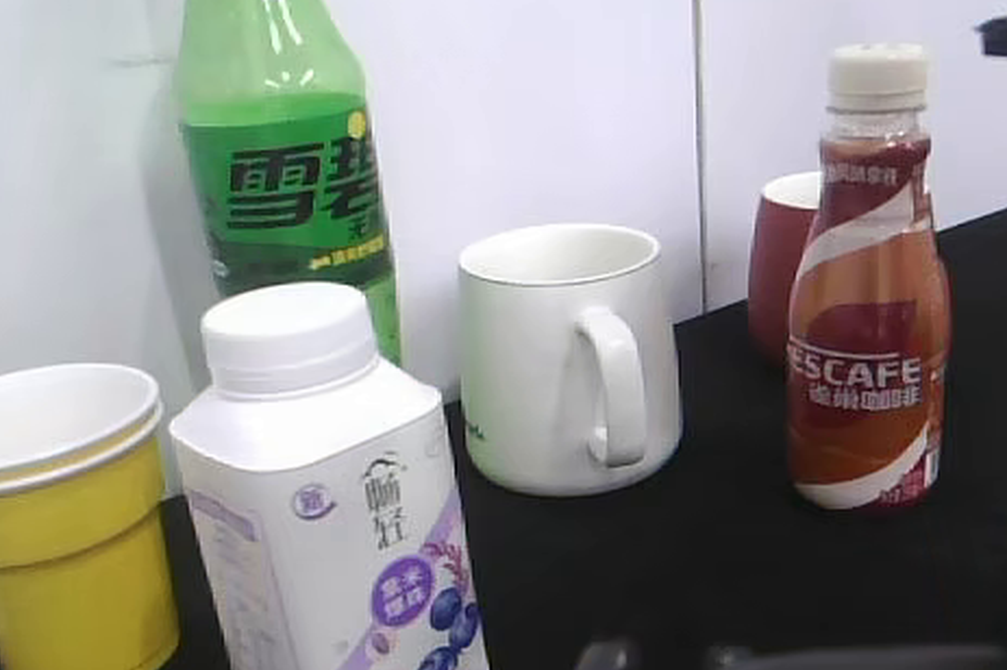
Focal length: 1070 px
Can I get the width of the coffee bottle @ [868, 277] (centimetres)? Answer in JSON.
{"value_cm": 5.0}
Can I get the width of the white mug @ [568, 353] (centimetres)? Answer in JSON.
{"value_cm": 8.4}
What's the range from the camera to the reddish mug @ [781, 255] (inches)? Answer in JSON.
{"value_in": 19.1}
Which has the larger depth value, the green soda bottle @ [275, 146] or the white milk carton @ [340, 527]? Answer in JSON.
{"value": "green soda bottle"}
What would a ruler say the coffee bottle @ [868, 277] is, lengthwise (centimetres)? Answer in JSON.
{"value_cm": 15.1}
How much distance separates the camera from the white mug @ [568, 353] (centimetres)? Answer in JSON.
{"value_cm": 38.4}
